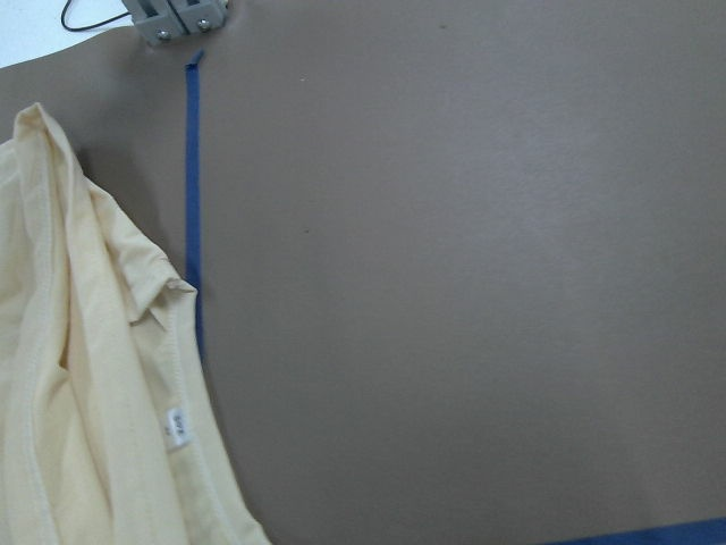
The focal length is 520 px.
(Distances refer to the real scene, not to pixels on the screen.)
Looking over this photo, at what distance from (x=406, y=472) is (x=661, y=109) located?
0.826 ft

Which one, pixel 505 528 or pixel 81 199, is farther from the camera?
pixel 81 199

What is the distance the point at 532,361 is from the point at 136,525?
21.6cm

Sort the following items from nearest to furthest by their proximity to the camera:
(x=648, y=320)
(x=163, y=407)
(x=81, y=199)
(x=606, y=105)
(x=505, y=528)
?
1. (x=505, y=528)
2. (x=648, y=320)
3. (x=163, y=407)
4. (x=606, y=105)
5. (x=81, y=199)

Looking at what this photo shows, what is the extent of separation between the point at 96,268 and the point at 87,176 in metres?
0.085

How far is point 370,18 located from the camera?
37.9 centimetres

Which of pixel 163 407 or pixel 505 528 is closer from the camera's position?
pixel 505 528

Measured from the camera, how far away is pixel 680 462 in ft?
0.775

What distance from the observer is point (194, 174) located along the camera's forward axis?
0.356 meters

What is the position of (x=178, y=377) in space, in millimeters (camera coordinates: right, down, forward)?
(-105, 60, 296)

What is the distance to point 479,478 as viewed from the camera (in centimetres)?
24.8

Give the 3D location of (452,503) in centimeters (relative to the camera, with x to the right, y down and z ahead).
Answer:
(4.1, 10.9, 24.5)

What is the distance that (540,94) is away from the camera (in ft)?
1.072

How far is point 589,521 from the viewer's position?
0.234 meters

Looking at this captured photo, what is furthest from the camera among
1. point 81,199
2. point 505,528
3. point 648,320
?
point 81,199

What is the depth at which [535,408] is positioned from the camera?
256 millimetres

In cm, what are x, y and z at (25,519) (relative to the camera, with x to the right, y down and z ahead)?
(-18.0, 13.2, 27.6)

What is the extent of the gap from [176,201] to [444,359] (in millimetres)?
206

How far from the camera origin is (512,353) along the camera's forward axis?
0.881 ft

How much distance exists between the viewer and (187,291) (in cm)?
31.7

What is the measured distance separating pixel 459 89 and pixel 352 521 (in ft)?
0.862

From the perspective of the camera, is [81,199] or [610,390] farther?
[81,199]

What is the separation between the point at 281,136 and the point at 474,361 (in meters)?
0.195
